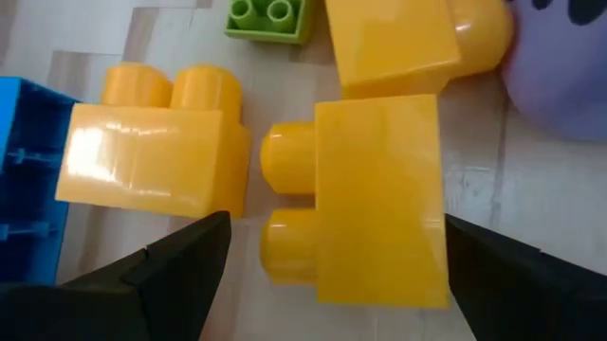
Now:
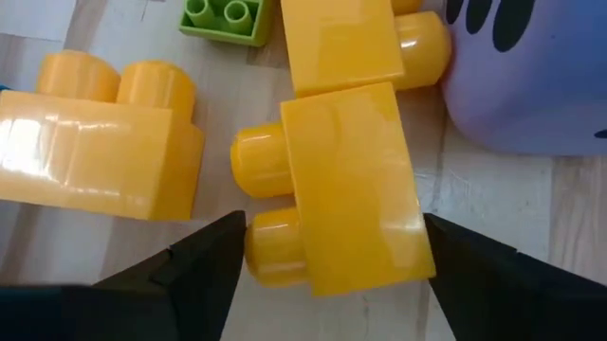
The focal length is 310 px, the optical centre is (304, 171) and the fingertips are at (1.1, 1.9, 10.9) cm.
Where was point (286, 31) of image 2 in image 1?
[331, 28]
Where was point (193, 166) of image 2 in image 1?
[243, 165]
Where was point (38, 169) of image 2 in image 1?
[106, 174]
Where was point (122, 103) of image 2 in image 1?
[175, 108]
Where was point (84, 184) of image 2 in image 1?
[146, 186]
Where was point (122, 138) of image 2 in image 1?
[177, 142]
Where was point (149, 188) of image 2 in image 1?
[203, 189]
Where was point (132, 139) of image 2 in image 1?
[185, 142]
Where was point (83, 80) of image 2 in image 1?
[140, 89]
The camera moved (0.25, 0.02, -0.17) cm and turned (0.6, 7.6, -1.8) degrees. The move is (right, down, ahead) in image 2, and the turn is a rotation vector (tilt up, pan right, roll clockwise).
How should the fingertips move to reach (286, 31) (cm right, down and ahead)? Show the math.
In image 1: (331, 28)
Lens distortion: small
Without the rotation = (331, 28) rotated by (-0.6, -7.6, 1.8) degrees = (294, 33)
Shift in x = 294 - 286 = 8 px, too small to triangulate
Depth by eye ~ 9.7 cm
Right of the camera = (x - centre x) * depth / focal length = (286 - 304) * 9.7 / 310 = -0.6 cm
Down from the camera = (y - centre y) * depth / focal length = (31 - 171) * 9.7 / 310 = -4.4 cm
Offset = (right, down, depth) - fingertips = (-0.6, -4.4, 9.7) - (1.1, 1.9, 10.9) = (-1.7, -6.3, -1.2) cm
Is that point where the fingertips would close? no
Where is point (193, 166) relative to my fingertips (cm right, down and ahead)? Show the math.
In image 1: (243, 165)
Lens distortion: small
Without the rotation = (243, 165) rotated by (-0.6, -7.6, 1.8) degrees = (199, 165)
Shift in x = 199 - 193 = 6 px, too small to triangulate
Depth by eye ~ 11.6 cm
Right of the camera = (x - centre x) * depth / focal length = (193 - 304) * 11.6 / 310 = -4.2 cm
Down from the camera = (y - centre y) * depth / focal length = (166 - 171) * 11.6 / 310 = -0.2 cm
Offset = (right, down, depth) - fingertips = (-4.2, -0.2, 11.6) - (1.1, 1.9, 10.9) = (-5.3, -2.1, 0.7) cm
Is that point where the fingertips would close? no
